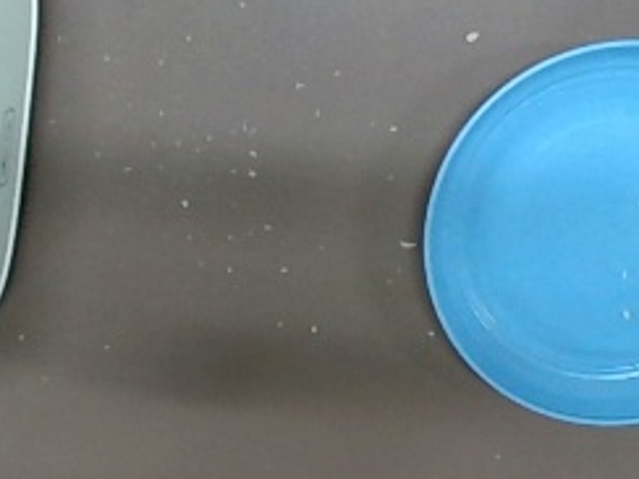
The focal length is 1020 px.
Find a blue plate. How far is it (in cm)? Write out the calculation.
Position in the image: (627, 205)
Opposite edges: (623, 43), (623, 422)
Size in pixels = 422 - 43 = 379 px
True size ~ 19.7 cm
Depth = focal length * true size / size in pixels = 1020 * 19.7 / 379 = 53.0 cm
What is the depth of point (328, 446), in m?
0.563
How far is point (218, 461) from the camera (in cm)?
56.6
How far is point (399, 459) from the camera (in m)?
0.564
